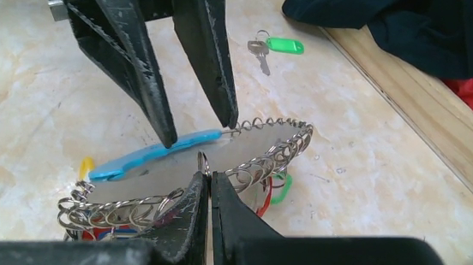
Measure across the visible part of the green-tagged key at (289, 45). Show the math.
Real size ~ 4.9 cm
Opposite edges: (265, 43), (304, 47)
Apparent size = sqrt((304 - 265)**2 + (47 - 43)**2) = 39 px
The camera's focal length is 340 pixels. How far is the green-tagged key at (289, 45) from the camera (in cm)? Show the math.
Distance from the camera = focal length * real size / apparent size = 340 * 4.9 / 39 = 42.7 cm
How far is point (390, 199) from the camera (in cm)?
30.8
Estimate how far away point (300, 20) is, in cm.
40.6
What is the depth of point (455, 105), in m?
0.33
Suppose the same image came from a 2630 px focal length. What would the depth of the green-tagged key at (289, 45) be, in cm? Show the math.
Distance from the camera = focal length * real size / apparent size = 2630 * 4.9 / 39 = 330.4 cm
